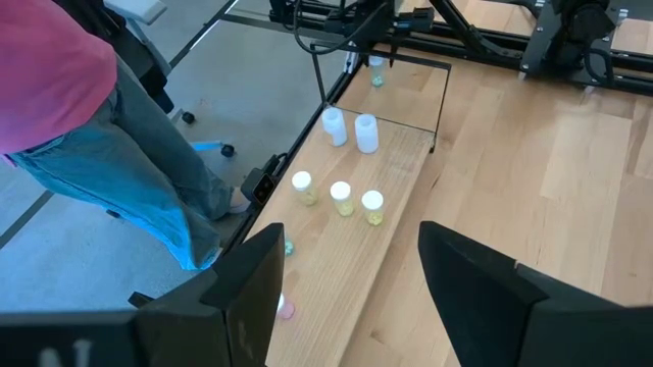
The gripper's remaining advance to be level with the small yellowish medicine bottle at [341, 189] is 12.0 inches.
